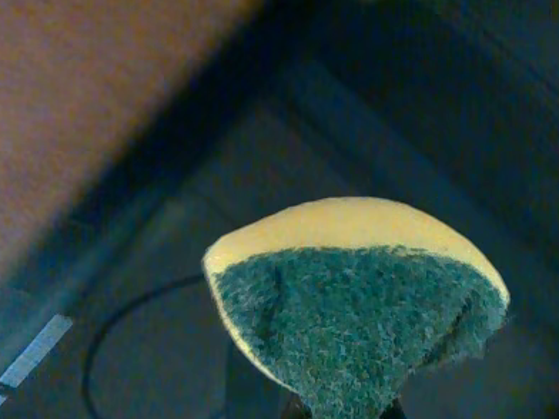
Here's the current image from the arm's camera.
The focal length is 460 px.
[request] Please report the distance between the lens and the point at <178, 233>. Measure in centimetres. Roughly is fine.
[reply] The depth is 17 centimetres.
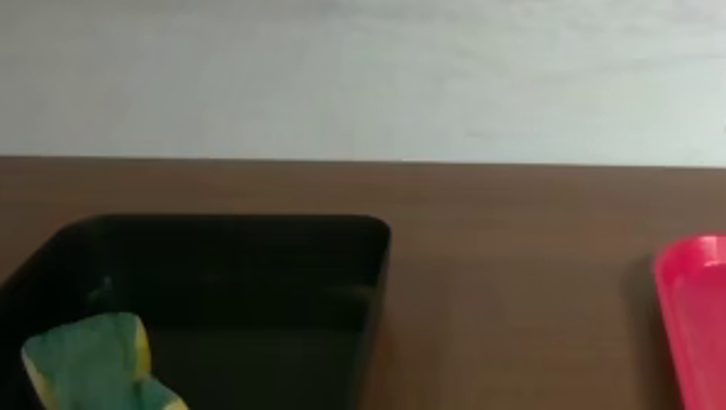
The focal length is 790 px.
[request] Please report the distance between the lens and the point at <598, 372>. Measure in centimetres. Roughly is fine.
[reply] The depth is 38 centimetres.
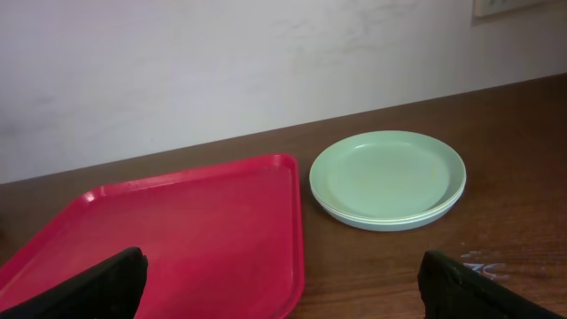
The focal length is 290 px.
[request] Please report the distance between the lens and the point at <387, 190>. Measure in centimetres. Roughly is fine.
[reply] The depth is 37 centimetres.
